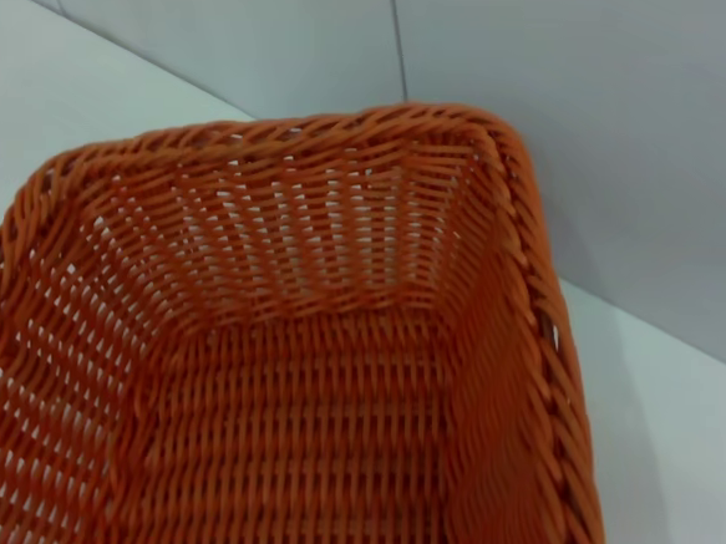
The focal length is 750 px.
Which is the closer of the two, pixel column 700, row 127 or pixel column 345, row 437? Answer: Pixel column 700, row 127
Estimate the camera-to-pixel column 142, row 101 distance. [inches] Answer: 21.5 in
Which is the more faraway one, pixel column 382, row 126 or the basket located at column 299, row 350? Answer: The basket located at column 299, row 350
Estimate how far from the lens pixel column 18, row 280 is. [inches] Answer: 12.4 in
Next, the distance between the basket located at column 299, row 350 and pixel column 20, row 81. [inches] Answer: 14.8 in
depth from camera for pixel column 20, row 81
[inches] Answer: 23.6 in
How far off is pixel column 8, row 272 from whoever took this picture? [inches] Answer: 12.2 in
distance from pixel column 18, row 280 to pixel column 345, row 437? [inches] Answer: 6.1 in
